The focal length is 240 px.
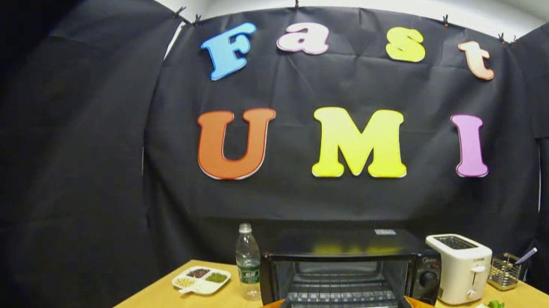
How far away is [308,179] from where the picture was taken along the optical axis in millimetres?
762

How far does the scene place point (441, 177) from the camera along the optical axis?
0.654 meters

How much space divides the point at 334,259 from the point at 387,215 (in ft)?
1.483

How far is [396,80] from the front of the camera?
802 millimetres

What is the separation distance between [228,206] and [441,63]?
106.1 cm

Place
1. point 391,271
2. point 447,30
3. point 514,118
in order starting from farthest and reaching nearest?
point 447,30 → point 514,118 → point 391,271

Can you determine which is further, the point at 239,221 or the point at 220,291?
the point at 239,221

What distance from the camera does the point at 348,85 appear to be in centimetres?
83.5

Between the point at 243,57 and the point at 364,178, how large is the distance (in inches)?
28.70

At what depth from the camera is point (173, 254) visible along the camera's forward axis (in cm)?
81.0

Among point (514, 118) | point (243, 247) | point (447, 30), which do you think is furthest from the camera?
point (447, 30)

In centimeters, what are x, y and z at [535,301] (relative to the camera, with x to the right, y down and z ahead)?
(55.2, 34.8, 17.0)

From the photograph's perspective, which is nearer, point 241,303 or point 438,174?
point 241,303

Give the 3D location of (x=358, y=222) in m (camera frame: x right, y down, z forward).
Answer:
(0.262, 0.247, 0.694)

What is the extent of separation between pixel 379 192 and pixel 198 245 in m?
0.692

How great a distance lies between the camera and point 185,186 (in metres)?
0.833

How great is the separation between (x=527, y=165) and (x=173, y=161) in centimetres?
136.1

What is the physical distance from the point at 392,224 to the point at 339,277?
31.1 cm

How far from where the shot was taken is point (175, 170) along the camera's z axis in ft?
2.756

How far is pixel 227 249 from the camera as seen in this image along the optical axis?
2.555 feet

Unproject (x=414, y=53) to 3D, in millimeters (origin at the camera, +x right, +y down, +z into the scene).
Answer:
(539, -532, 819)

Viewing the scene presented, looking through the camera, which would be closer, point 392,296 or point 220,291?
point 392,296

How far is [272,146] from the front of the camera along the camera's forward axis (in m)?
0.812
